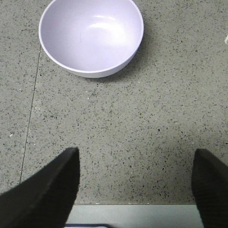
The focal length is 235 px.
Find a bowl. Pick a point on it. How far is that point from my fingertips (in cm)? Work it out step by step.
Where the fingertips would meet: pixel (137, 165), depth ≈ 12.0 cm
Bowl: pixel (90, 36), depth ≈ 35.0 cm
Forward = object depth − fingertip depth = 35.0 − 12.0 = 23.0 cm
Right of the fingertips ≈ -7.0 cm
Down from the fingertips ≈ -13.4 cm
Distance = √(forward² + right² + down²) = √(23.0² + (-7.0)² + (-13.4)²) = 27.5 cm
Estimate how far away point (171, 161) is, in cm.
30.4
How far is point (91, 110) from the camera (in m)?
0.324
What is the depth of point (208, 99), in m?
0.334
